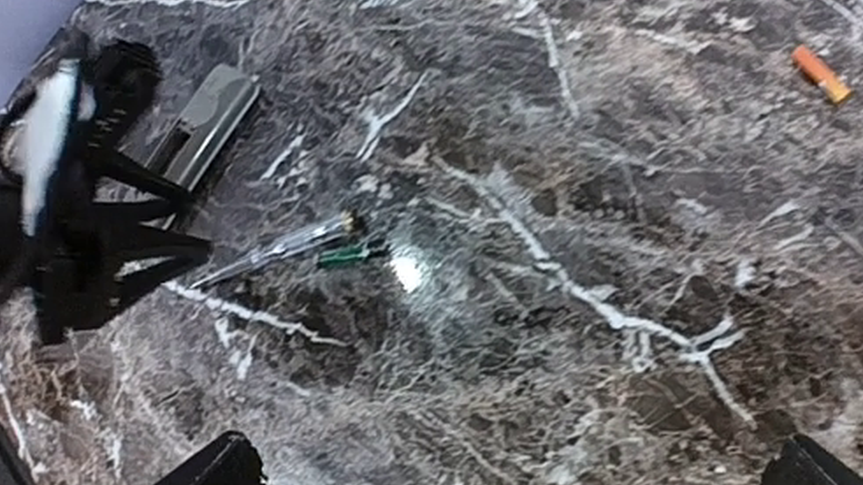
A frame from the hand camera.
[request] Is the orange battery at pixel x=809, y=64 less than 0.2 meters away from the gripper tips or not?
[reply] nope
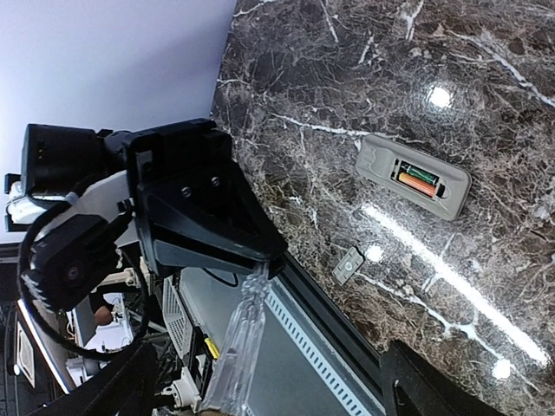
[request] Is the orange battery at pixel x=405, y=178 less than 0.1 meters away from the gripper tips or not?
[reply] nope
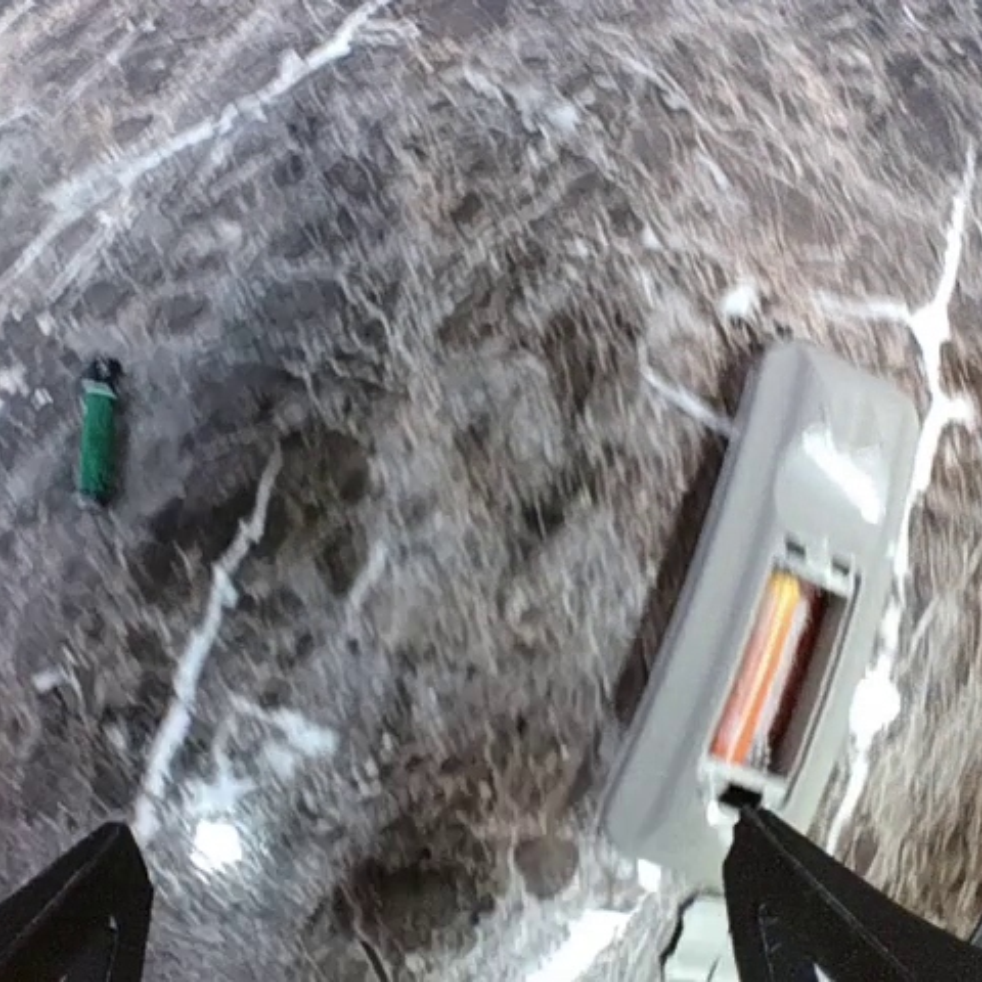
[request] Is the green-and-black battery at pixel x=97, y=485 less than 0.05 meters away from the gripper tips or not?
[reply] nope
